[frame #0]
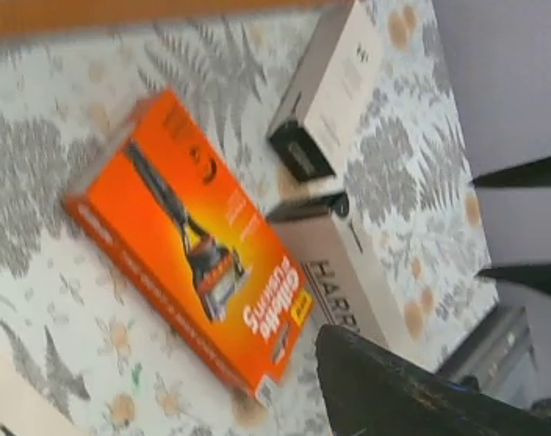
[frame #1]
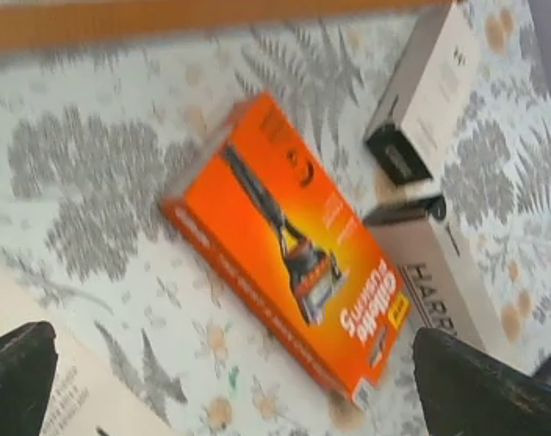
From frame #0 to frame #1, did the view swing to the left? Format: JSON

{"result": "yes"}

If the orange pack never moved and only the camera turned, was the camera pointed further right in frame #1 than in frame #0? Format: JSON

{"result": "no"}

